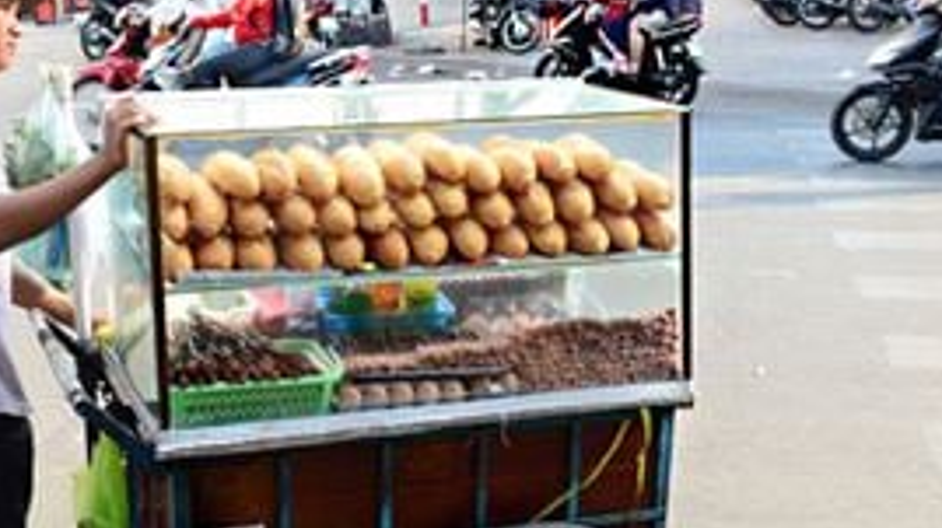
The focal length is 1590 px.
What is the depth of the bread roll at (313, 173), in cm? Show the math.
Edge pixels: (301, 144), (320, 203)
Actual size ≈ 11.5 cm
Apparent size = sqrt((320 - 301)^2 + (203 - 144)^2) = 62 px
Distance from the camera = focal length * actual size / apparent size = 1590 * 11.5 / 62 = 294.9 cm
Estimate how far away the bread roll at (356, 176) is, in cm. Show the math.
Edge pixels: (351, 145), (368, 208)
Actual size ≈ 12.2 cm
Apparent size = sqrt((368 - 351)^2 + (208 - 145)^2) = 65 px
Distance from the camera = focal length * actual size / apparent size = 1590 * 12.2 / 65 = 298.4 cm
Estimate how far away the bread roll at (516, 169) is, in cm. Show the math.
Edge pixels: (504, 144), (523, 192)
Actual size ≈ 9.9 cm
Apparent size = sqrt((523 - 504)^2 + (192 - 144)^2) = 52 px
Distance from the camera = focal length * actual size / apparent size = 1590 * 9.9 / 52 = 302.7 cm
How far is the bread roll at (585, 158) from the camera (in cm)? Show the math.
Edge pixels: (572, 134), (597, 182)
Actual size ≈ 10.6 cm
Apparent size = sqrt((597 - 572)^2 + (182 - 134)^2) = 54 px
Distance from the camera = focal length * actual size / apparent size = 1590 * 10.6 / 54 = 312.1 cm
